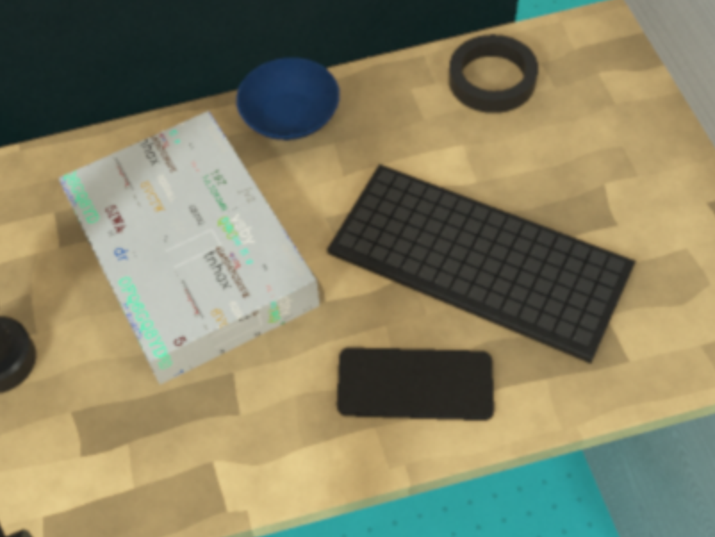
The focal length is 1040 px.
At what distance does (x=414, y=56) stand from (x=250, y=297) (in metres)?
0.42

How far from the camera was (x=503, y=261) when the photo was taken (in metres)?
1.12

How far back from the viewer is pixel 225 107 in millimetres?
1262

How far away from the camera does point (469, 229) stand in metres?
1.14

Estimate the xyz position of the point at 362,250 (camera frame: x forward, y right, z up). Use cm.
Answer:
(112.8, 0.5, 1.9)

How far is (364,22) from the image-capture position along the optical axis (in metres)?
1.71

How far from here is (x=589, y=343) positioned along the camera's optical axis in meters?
1.07

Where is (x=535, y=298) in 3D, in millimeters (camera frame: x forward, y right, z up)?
(1092, 184, -31)

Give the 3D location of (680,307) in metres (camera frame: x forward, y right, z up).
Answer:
(1.102, 0.332, -0.040)

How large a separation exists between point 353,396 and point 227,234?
0.718 ft

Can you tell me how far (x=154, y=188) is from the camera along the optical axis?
113.3 centimetres

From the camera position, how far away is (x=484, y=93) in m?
1.23

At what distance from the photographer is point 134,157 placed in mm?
1156

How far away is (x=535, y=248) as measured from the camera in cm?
112.4
